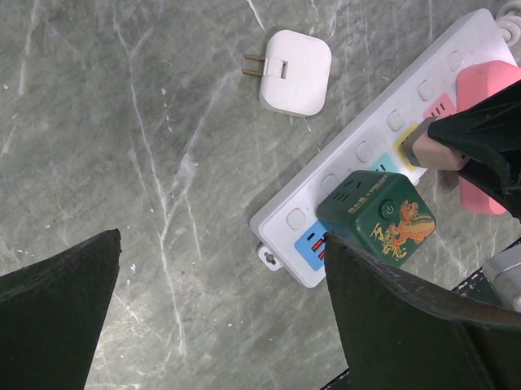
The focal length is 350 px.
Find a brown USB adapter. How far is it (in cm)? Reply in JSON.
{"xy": [429, 154], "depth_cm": 27.4}
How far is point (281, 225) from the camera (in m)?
0.29
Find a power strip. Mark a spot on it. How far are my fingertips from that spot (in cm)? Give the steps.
Where the fingertips would meet: at (220, 238), depth ≈ 14.9 cm
Power strip: at (419, 97), depth ≈ 31.2 cm
Ahead = object depth − fingertip depth = 31.2 − 14.9 = 16.3 cm
Right of the fingertips ≈ 17.1 cm
Down from the fingertips ≈ -10.7 cm
Total distance = √(ahead² + right² + down²) = √(16.3² + 17.1² + (-10.7)²) = 25.9 cm
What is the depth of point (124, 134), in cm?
27.5
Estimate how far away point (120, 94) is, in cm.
27.1
